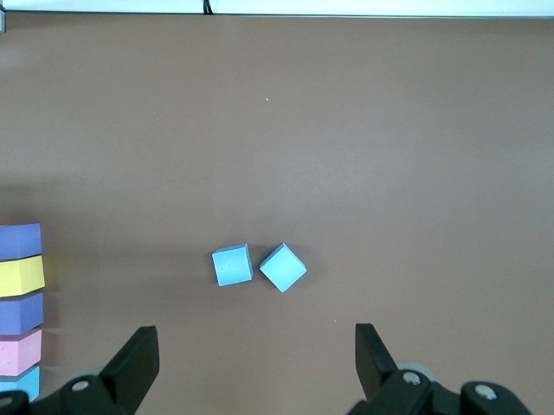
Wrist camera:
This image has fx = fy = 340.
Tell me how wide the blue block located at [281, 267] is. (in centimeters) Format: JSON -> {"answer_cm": 6.4}
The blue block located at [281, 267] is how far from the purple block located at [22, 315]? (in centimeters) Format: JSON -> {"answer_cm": 47.7}
